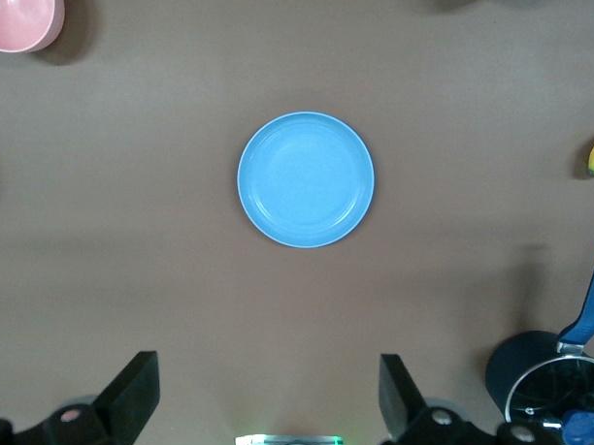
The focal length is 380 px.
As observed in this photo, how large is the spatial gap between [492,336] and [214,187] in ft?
1.702

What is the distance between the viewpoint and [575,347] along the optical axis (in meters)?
0.543

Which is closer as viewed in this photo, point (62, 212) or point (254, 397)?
point (62, 212)

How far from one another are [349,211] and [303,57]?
23.3cm

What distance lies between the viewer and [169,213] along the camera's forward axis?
592mm

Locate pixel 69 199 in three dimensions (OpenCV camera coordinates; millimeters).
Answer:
(-361, -37, 593)

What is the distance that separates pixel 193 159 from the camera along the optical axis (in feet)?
1.878

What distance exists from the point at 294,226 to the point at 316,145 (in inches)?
4.95

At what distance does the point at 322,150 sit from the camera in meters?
0.556

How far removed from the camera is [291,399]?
25.97 inches

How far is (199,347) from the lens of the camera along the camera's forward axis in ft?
2.106

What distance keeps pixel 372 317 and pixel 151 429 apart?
0.456 metres

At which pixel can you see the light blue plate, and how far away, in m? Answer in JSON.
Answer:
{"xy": [307, 178], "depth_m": 0.566}

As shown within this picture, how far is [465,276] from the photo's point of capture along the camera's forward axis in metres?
0.599

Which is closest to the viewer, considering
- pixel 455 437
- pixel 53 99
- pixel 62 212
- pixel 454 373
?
pixel 455 437

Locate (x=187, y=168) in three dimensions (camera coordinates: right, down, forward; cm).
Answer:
(-16.7, -8.3, 57.6)

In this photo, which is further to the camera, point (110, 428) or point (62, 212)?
point (62, 212)

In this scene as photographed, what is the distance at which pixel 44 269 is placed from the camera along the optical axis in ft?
2.034
